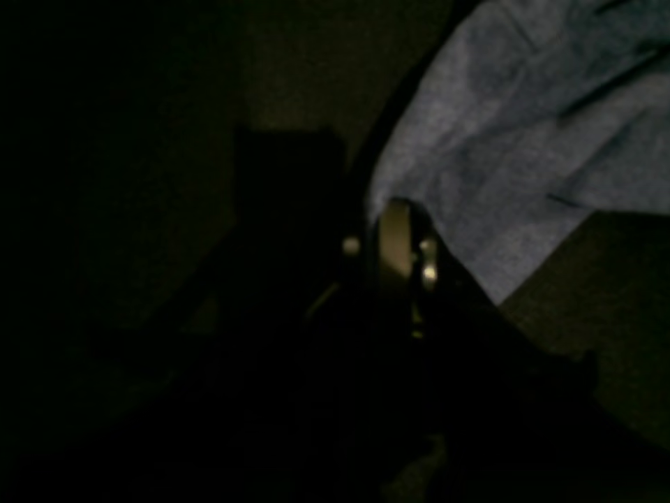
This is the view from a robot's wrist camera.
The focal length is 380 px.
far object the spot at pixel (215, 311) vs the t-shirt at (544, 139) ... spot at pixel (215, 311)
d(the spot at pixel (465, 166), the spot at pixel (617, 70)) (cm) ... 5
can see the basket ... no
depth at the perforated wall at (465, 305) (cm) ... no perforated wall visible
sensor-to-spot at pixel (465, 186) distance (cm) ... 11
